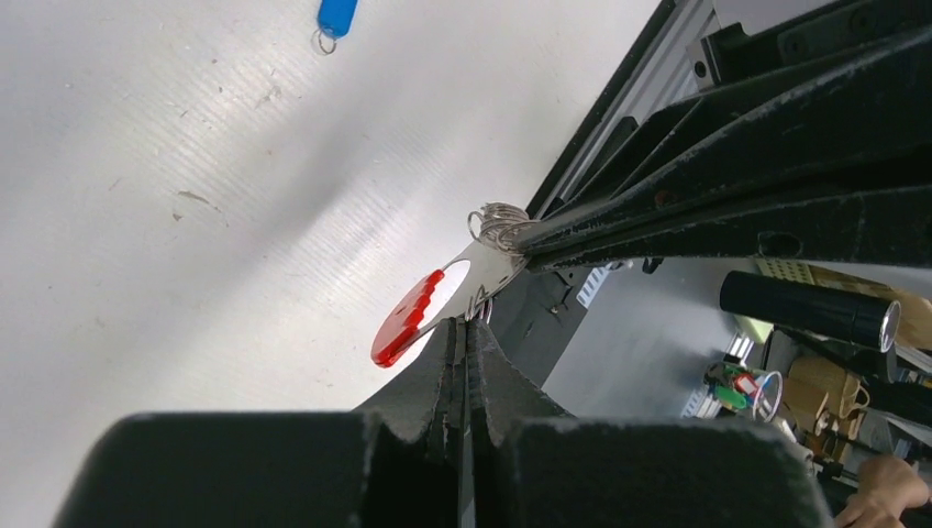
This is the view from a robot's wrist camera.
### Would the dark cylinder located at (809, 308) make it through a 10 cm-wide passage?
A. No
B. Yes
B.

